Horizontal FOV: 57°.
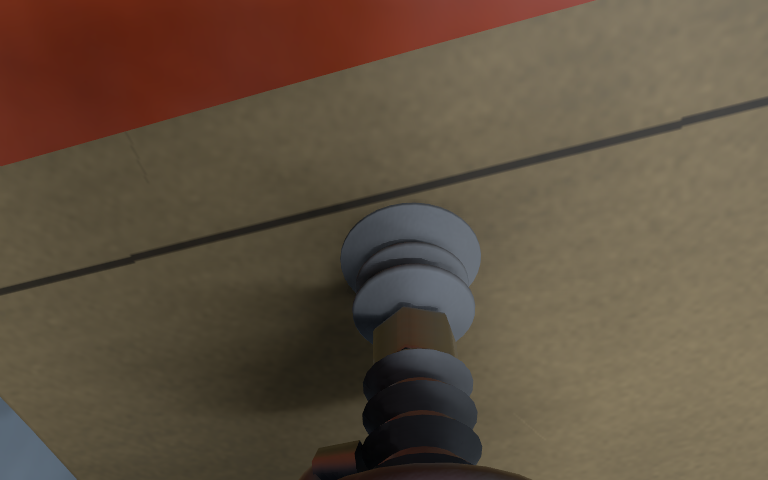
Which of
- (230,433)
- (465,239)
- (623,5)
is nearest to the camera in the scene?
(623,5)

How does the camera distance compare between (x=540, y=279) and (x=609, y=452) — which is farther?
(x=609, y=452)

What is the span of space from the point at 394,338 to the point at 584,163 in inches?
1.65

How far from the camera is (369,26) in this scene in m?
0.098

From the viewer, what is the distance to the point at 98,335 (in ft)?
0.447

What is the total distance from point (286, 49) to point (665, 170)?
6.3 cm

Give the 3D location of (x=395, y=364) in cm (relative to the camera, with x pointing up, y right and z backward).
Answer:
(-1.7, 0.2, -9.8)

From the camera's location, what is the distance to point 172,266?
0.126 m

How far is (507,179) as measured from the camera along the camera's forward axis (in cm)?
11.4

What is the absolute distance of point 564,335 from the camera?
0.137m

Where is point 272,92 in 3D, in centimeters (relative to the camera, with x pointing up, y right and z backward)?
(2.2, -1.7, -10.5)

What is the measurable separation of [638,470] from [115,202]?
0.129 m

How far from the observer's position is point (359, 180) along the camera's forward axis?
0.375 ft

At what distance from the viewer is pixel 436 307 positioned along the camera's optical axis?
0.360 ft

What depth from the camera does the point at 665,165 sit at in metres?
0.113

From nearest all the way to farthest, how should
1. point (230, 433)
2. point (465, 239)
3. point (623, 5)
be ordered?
point (623, 5), point (465, 239), point (230, 433)

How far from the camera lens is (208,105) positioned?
0.106 metres

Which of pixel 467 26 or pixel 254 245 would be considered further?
pixel 254 245

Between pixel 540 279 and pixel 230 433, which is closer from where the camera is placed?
pixel 540 279

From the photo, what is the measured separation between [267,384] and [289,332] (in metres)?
0.016

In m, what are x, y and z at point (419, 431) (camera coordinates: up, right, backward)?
(-0.024, 0.004, -0.088)

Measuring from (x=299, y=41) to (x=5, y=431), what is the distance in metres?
1.023
